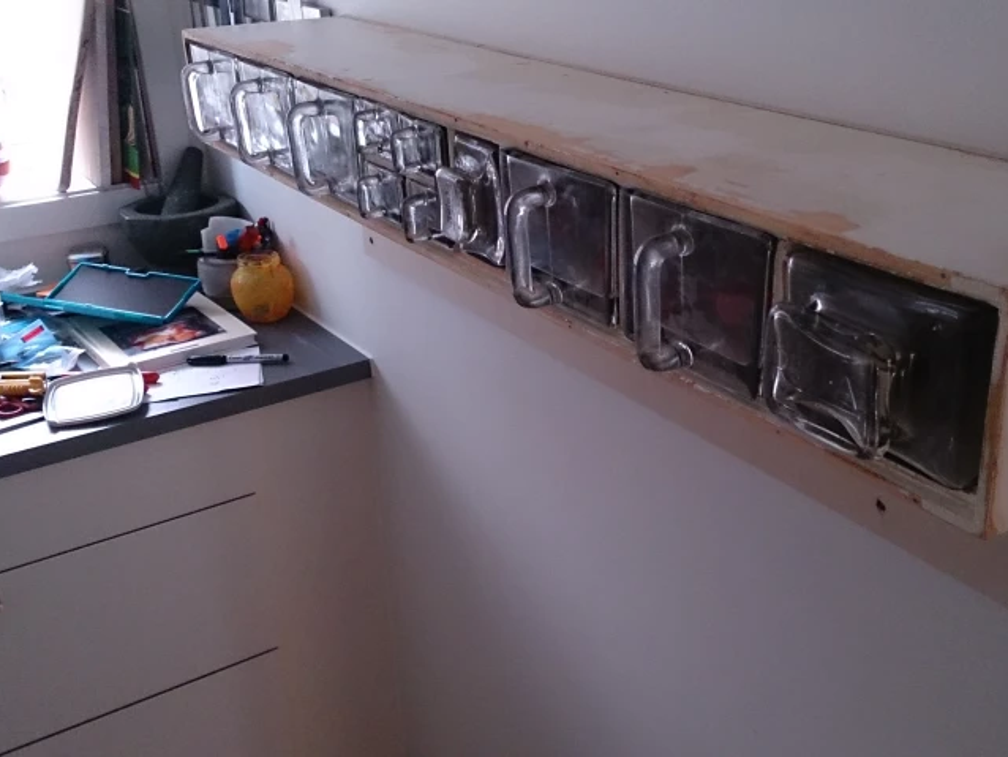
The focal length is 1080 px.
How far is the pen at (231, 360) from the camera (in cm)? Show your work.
Edges: (185, 361), (289, 358)
Physical span across the view ≈ 16.5 cm
Apparent span = √((289 - 185)² + (361 - 358)²) = 104 px
Distance from the camera = focal length × physical span / apparent span = 1080 × 16.5 / 104 = 171.3 cm
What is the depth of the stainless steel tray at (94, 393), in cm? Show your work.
Edges: (42, 407), (146, 387)
Physical span across the view ≈ 15.6 cm
Apparent span = √((146 - 42)² + (407 - 387)²) = 106 px
Distance from the camera = focal length × physical span / apparent span = 1080 × 15.6 / 106 = 158.9 cm
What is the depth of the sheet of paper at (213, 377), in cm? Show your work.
Edges: (148, 391), (263, 371)
Physical span across the view ≈ 18.1 cm
Apparent span = √((263 - 148)² + (391 - 371)²) = 117 px
Distance from the camera = focal length × physical span / apparent span = 1080 × 18.1 / 117 = 167.1 cm
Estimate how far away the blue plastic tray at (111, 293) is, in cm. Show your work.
Edges: (1, 292), (172, 318)
Physical span across the view ≈ 30.2 cm
Apparent span = √((172 - 1)² + (318 - 292)²) = 173 px
Distance from the camera = focal length × physical span / apparent span = 1080 × 30.2 / 173 = 188.5 cm
